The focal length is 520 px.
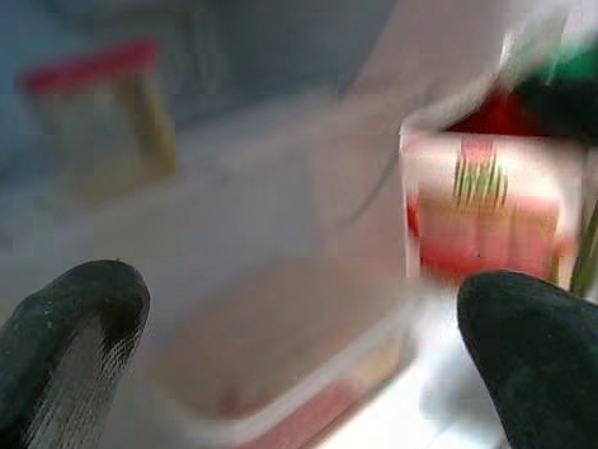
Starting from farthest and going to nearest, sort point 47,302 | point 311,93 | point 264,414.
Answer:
point 311,93 > point 264,414 > point 47,302

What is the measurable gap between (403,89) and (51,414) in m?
0.376

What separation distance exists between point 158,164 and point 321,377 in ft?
0.503

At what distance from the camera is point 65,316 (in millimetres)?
70

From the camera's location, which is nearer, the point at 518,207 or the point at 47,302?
the point at 47,302

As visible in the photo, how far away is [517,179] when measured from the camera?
213 mm

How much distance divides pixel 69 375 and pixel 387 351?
303 millimetres

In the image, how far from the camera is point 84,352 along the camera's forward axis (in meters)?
0.070

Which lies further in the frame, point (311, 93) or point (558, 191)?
point (311, 93)

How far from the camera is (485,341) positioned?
0.307ft

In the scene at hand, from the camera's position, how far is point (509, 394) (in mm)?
86

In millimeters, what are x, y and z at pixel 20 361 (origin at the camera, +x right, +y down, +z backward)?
(-34, 17, -61)

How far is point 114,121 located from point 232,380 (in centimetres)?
16.6

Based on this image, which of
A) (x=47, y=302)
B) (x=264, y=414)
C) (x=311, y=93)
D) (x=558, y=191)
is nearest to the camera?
(x=47, y=302)

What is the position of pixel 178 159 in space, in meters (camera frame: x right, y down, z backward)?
(-0.064, -0.034, -0.271)

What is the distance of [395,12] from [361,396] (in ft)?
0.879

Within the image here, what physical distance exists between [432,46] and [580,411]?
0.341 m

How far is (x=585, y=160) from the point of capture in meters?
0.190

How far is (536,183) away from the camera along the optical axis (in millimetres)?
208

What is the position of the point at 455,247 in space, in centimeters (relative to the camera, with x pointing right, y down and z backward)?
(7.5, 1.1, -25.4)

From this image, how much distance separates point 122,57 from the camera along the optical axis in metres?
0.231

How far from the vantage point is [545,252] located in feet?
0.726

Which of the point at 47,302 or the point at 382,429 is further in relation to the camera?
the point at 382,429
